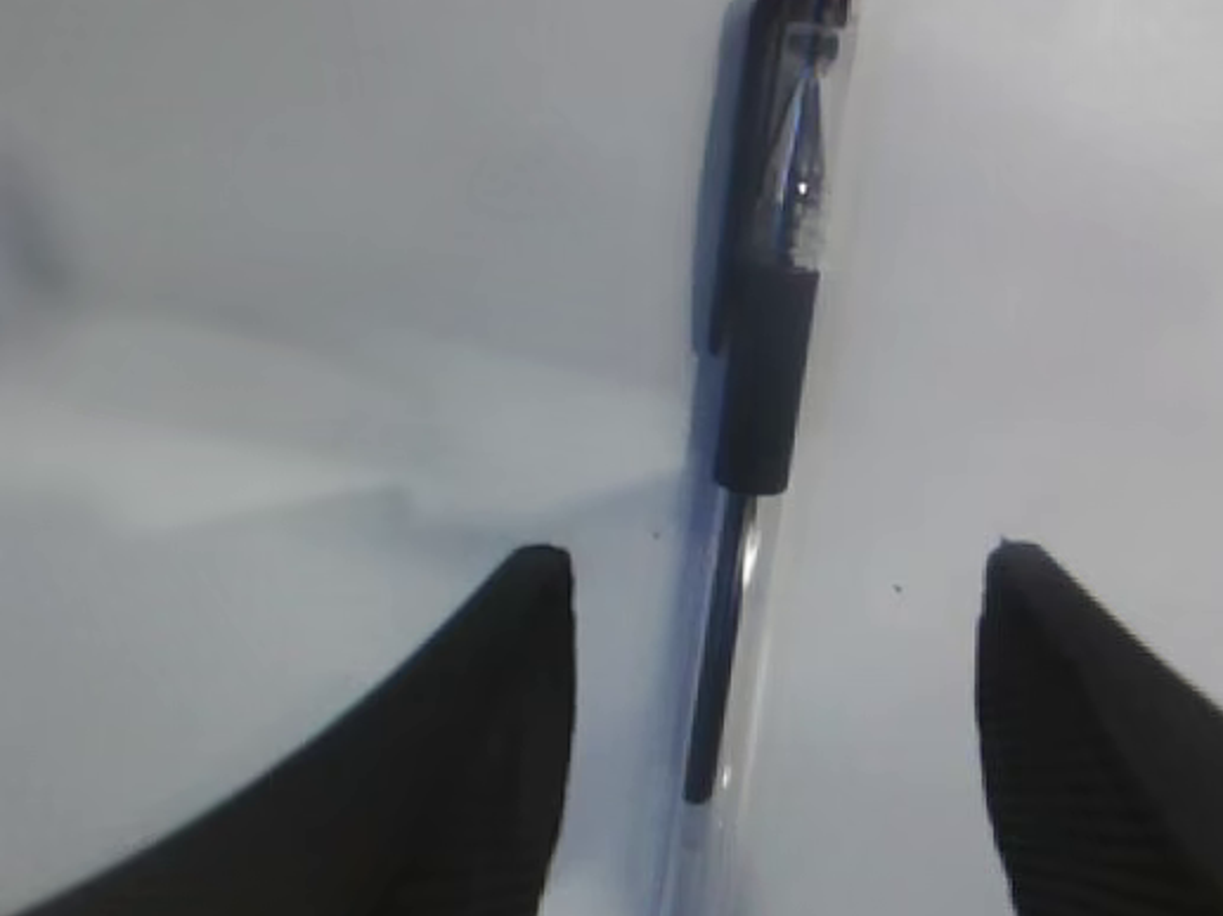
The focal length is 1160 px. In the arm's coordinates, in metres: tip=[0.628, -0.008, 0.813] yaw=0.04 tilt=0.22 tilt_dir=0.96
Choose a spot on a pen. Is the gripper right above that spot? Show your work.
Pen: pixel (800, 29)
Where the gripper would land: (738, 501)
Gap right in the picture ≈ 0.007 m
Gap up in the picture ≈ 0.063 m
Picture right, in the arm's axes = (cos(yaw), sin(yaw)) = (cos(0.04), sin(0.04)) = (0.999, 0.040)
Picture up, in the arm's axes = (-sin(yaw), cos(yaw)) = (-0.040, 0.999)
Move = gap right * picture right + gap up * picture up = 0.007 * (0.999, 0.040) + 0.063 * (-0.040, 0.999) = (0.004, 0.063) m
New position = tip + move = (0.628, -0.008) + (0.004, 0.063) = (0.632, 0.055) m
Length of the move = sqrt(0.004^2 + 0.063^2) = 0.063 m
Lined up (within 0.02 m)? 0.063 >= 0.02, so no
